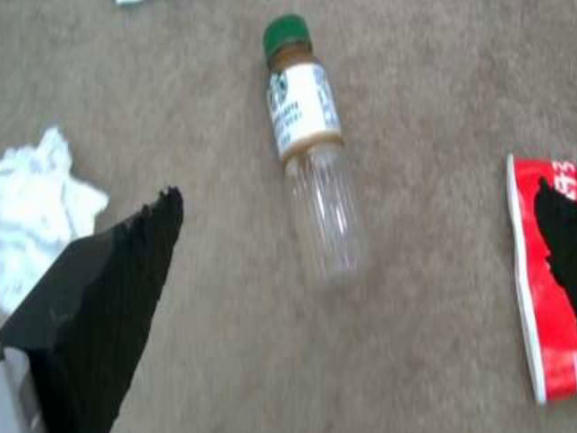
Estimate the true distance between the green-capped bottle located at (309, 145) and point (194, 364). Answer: About 0.148 m
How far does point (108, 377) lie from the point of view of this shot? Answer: About 0.092 m
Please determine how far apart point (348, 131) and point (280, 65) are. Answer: About 0.080 m
